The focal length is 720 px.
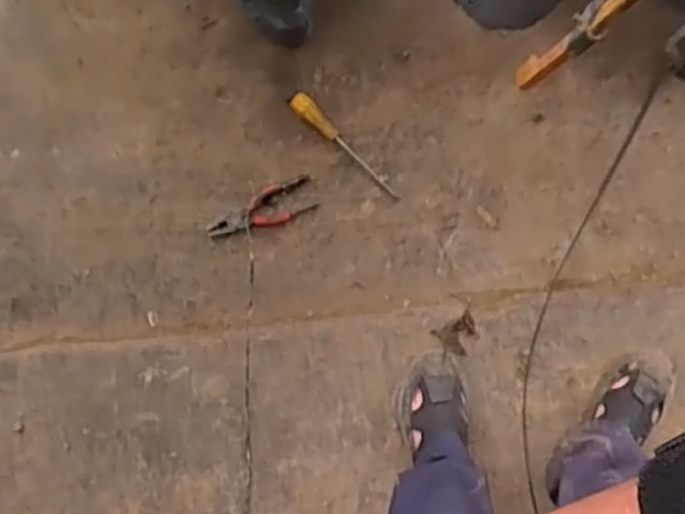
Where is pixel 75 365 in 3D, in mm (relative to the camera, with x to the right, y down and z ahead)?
(-478, 195, 1292)

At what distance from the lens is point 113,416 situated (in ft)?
4.28

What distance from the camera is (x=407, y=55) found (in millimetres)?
1280

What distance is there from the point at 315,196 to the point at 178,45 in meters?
0.37

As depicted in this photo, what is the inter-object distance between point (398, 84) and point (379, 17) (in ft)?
0.40

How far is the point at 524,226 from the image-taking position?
49.92 inches

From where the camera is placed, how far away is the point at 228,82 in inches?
51.11

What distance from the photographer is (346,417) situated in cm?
125.0

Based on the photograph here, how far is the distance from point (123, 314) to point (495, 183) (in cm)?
72.9

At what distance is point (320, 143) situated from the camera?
4.250 feet

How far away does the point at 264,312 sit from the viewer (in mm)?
1285

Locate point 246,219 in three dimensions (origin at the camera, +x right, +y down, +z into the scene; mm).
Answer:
(-171, -68, 1290)

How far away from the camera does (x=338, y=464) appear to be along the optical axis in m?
1.25

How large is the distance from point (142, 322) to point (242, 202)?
0.944 feet

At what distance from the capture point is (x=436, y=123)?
1.28 meters

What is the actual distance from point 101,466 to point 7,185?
541 mm

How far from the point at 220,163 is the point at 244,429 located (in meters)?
0.48

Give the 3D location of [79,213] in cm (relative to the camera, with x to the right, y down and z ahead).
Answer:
(-48.8, -8.1, 134.2)
